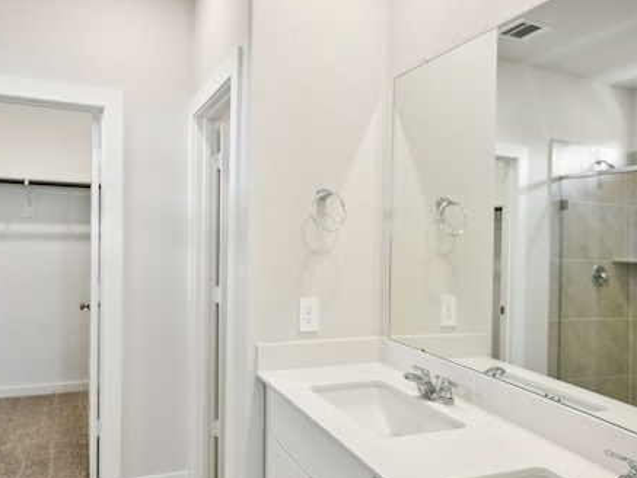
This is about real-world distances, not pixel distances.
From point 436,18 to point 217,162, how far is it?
1.33m

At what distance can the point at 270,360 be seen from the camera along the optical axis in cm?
175

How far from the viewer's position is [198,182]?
2.55 meters

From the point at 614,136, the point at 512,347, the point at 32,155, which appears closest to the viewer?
the point at 614,136

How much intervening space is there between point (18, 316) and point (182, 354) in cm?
219

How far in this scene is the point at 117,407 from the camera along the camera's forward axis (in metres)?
2.42

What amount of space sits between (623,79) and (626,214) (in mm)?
318

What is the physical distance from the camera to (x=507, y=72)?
1469 millimetres

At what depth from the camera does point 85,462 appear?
2.79 metres

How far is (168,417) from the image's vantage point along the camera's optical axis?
257 centimetres

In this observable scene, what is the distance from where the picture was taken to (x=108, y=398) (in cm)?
240

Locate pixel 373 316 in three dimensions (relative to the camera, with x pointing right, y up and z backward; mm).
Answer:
(217, -311, -1947)

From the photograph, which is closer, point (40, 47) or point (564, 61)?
point (564, 61)

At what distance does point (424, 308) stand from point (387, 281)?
224mm

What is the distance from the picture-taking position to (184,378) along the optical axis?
103 inches

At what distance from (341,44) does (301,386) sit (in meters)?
1.28

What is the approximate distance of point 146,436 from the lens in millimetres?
2510

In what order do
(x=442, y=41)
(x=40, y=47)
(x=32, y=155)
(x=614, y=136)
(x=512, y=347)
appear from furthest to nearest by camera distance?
(x=32, y=155)
(x=40, y=47)
(x=442, y=41)
(x=512, y=347)
(x=614, y=136)

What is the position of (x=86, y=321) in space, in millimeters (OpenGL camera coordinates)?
(-2040, -724, -4142)

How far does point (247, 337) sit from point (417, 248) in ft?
2.32

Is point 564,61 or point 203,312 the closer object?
point 564,61

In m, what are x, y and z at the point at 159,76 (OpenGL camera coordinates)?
(-0.85, 0.86, -2.56)
